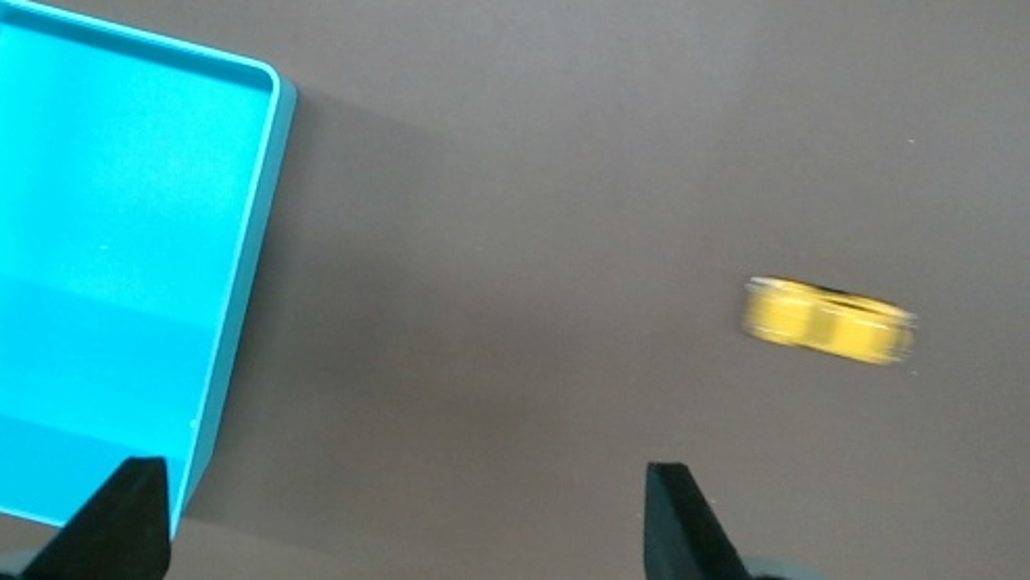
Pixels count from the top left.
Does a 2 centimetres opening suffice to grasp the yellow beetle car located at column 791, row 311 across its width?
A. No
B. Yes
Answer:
A
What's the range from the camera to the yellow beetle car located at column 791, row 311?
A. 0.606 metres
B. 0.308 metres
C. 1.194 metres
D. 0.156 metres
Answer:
A
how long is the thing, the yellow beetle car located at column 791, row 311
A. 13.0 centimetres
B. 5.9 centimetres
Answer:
A
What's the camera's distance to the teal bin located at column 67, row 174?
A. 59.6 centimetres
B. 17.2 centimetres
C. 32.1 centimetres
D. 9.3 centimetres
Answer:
A
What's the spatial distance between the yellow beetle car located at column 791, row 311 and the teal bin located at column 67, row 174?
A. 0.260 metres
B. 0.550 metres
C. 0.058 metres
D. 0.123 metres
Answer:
B
